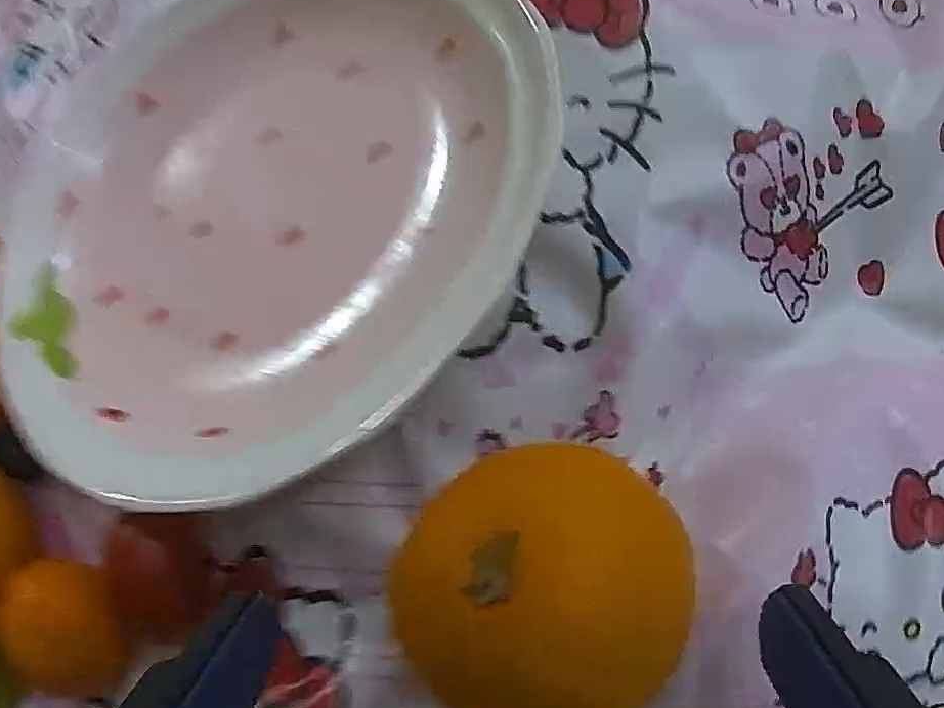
Q: To reach the plate near [281, 203] from the image centre, should the gripper move towards or away from the image's left edge?
A: towards
Q: Suppose the plate near [281, 203] gets nudged to the right in the picture; would it end up more centred?
A: yes
